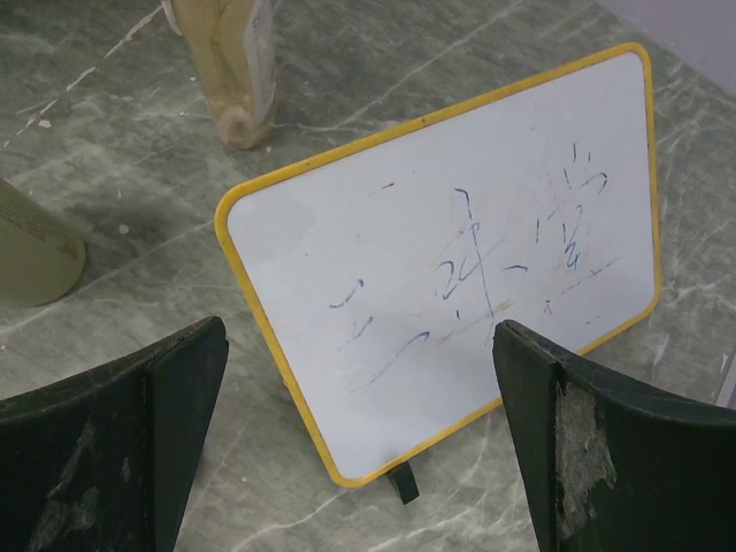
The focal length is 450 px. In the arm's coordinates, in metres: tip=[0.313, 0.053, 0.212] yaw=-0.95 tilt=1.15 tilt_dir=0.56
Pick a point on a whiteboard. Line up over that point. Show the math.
Whiteboard: at (382, 253)
Going straight down, the gripper lands at: (341, 355)
Error right in the image ≈ 0.021 m
Error up in the image ≈ 0.056 m
Image right, in the arm's axes = (cos(yaw), sin(yaw)) = (cos(-0.95), sin(-0.95)) = (0.582, -0.813)
Image up, in the arm's axes = (-sin(yaw), cos(yaw)) = (0.813, 0.582)
Move = error right × image right + error up × image up = 0.021 × (0.582, -0.813) + 0.056 × (0.813, 0.582) = (0.058, 0.016) m
Goal = tip + move = (0.313, 0.053) + (0.058, 0.016) = (0.371, 0.069) m
Distance to move = √(0.058² + 0.016²) = 0.060 m
Lined up already (within 0.02 m)? 0.060 ≥ 0.02, so no
